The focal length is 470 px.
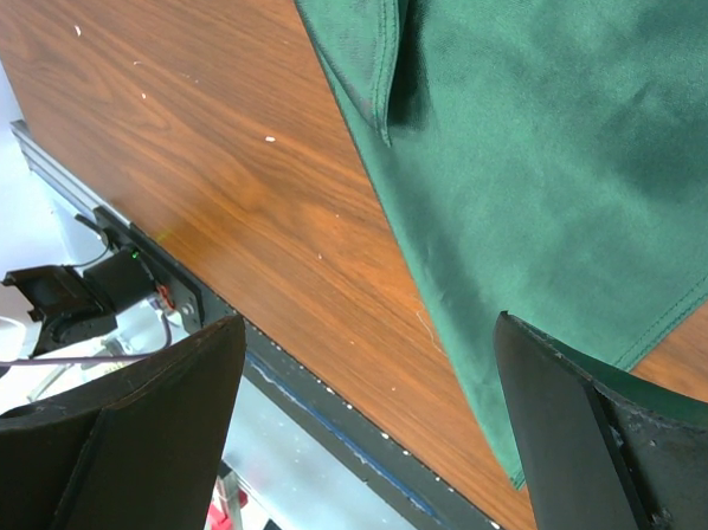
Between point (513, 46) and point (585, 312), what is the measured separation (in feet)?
0.41

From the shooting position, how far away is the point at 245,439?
704 millimetres

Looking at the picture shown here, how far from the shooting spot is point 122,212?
561mm

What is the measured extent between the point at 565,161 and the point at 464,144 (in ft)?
0.15

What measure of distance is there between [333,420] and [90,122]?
0.39 metres

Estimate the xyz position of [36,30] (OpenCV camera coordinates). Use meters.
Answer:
(-0.304, -0.225, 0.455)

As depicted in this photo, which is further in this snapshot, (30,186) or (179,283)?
(30,186)

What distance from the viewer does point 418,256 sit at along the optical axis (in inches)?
10.19

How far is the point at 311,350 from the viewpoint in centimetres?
42.7

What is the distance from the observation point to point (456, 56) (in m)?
0.19

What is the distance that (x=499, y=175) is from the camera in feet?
0.69

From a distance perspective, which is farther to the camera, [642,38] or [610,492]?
[642,38]

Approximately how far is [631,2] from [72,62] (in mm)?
468

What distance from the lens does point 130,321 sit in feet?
2.55

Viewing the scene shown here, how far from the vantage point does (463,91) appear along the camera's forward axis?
0.652 feet

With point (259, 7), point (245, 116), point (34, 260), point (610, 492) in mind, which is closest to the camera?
point (610, 492)

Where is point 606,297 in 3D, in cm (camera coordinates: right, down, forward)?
(11.5, 1.5, 20.5)

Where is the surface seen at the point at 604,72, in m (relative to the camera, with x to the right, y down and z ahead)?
(0.089, -0.068, 0.160)

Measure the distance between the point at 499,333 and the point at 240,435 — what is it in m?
0.65

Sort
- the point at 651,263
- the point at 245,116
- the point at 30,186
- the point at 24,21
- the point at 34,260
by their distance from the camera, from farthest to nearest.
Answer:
the point at 34,260 → the point at 30,186 → the point at 24,21 → the point at 245,116 → the point at 651,263

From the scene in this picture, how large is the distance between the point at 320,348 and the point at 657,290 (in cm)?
28.2

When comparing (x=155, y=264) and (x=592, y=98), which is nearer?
(x=592, y=98)

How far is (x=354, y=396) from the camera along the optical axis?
0.42 metres
